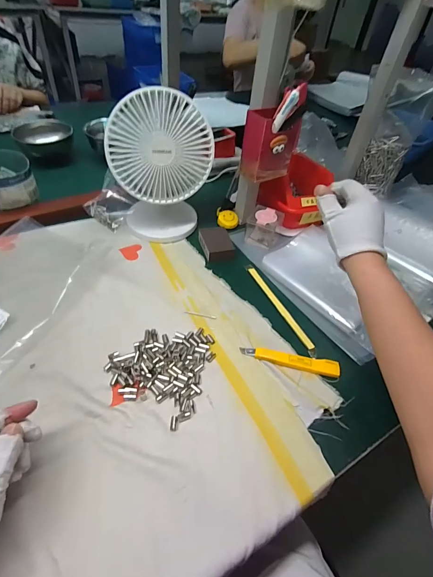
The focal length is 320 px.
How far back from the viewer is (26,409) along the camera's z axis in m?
0.29

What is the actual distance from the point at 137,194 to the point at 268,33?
0.29 metres

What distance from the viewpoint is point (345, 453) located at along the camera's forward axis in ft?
1.29

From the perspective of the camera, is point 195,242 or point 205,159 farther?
point 195,242

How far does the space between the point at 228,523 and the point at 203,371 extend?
0.535 ft

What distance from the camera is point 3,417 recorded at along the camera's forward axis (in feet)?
0.92

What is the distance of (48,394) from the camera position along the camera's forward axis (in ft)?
1.23

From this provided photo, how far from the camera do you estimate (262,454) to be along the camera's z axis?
35.0 centimetres

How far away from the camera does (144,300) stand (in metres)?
0.49

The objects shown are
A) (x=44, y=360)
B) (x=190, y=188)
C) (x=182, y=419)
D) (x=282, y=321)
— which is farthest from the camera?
(x=190, y=188)

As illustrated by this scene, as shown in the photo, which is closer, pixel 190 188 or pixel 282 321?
pixel 282 321

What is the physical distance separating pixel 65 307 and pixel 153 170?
0.25 m

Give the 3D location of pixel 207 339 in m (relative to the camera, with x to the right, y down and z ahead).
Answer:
(-0.013, 0.072, 0.446)

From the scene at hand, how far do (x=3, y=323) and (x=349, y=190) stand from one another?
489mm

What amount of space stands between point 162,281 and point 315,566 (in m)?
0.45

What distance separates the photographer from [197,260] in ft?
1.85

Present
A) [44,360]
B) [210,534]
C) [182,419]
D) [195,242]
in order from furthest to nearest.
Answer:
[195,242] > [44,360] > [182,419] > [210,534]

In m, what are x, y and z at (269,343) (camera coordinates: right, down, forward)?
(0.076, 0.079, 0.452)

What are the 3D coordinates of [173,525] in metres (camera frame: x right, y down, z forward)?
(-0.041, 0.226, 0.301)

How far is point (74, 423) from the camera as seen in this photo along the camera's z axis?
35.4 cm

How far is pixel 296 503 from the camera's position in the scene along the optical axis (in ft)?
1.05

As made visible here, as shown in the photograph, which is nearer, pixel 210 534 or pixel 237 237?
pixel 210 534

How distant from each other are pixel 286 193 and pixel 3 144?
2.528ft
